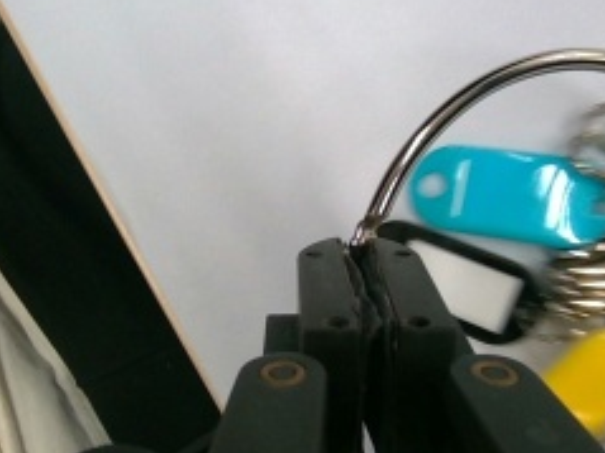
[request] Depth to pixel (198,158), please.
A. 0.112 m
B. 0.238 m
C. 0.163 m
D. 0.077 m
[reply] C. 0.163 m
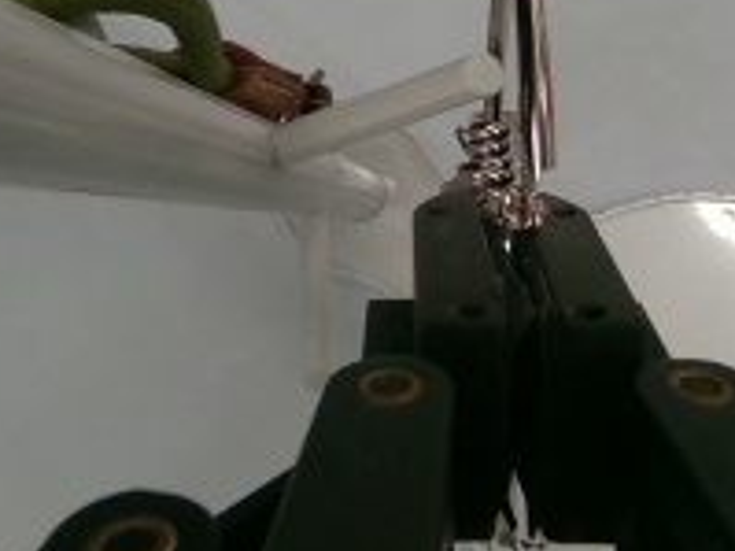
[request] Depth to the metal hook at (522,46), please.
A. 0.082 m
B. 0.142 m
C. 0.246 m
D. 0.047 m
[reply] B. 0.142 m
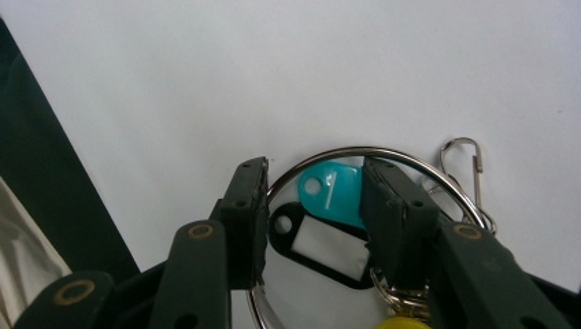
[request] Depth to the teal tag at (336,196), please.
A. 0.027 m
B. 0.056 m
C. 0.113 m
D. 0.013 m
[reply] C. 0.113 m
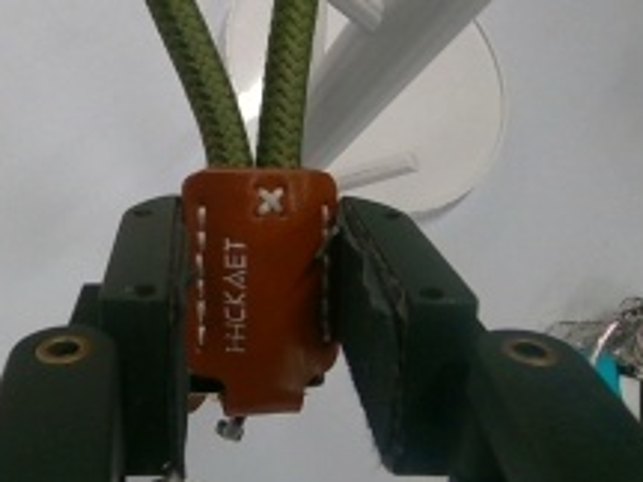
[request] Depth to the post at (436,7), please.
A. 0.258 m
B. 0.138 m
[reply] B. 0.138 m
